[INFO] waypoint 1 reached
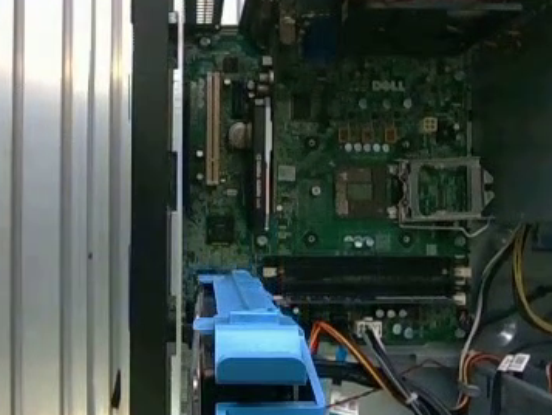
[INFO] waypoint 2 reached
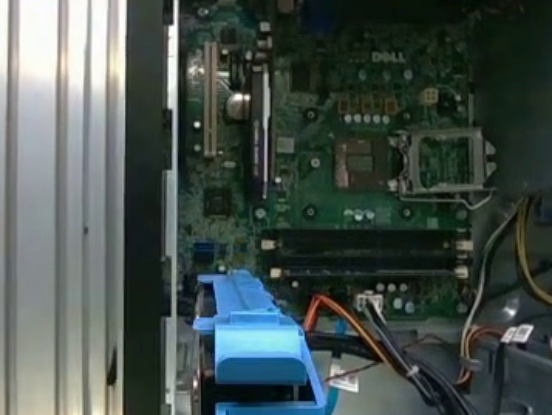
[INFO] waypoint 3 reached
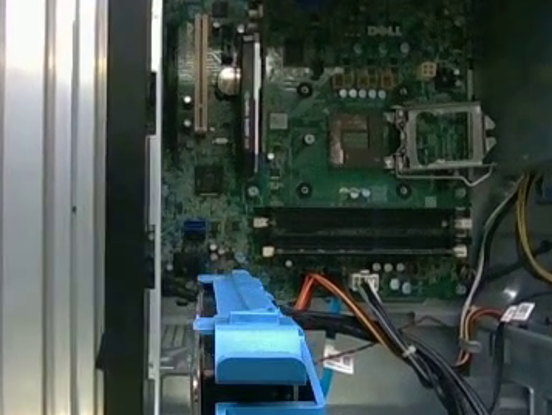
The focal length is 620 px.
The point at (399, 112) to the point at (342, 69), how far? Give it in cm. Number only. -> 5.4
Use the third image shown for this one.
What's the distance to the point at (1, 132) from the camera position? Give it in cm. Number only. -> 45.8
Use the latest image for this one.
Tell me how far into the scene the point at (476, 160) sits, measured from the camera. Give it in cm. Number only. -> 45.6
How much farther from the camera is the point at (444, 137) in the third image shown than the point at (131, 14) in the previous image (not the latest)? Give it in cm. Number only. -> 16.8
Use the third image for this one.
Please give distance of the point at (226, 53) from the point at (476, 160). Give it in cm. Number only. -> 19.6
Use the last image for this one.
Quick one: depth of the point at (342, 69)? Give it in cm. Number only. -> 47.1
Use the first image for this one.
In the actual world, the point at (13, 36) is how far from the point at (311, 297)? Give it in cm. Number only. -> 31.7
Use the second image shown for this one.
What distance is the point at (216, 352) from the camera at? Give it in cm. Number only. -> 11.6
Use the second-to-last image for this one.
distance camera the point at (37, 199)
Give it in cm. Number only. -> 47.0
